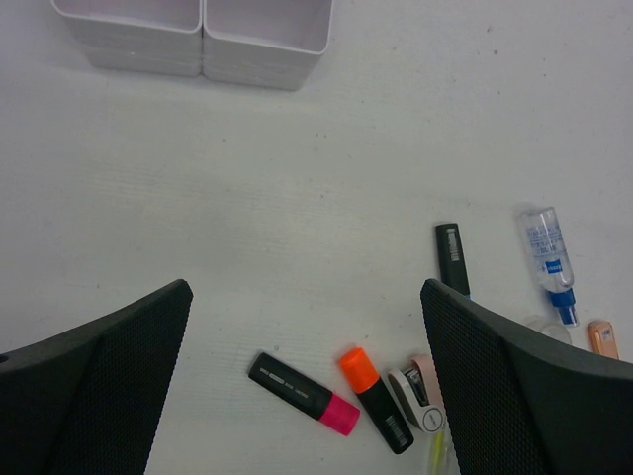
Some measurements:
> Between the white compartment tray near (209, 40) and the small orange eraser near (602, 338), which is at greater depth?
The small orange eraser
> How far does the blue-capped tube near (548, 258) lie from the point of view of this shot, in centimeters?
40.3 cm
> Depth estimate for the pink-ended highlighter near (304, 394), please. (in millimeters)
329 mm
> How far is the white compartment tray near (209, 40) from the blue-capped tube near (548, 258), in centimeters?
38.2 cm
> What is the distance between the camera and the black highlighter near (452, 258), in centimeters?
38.2 cm
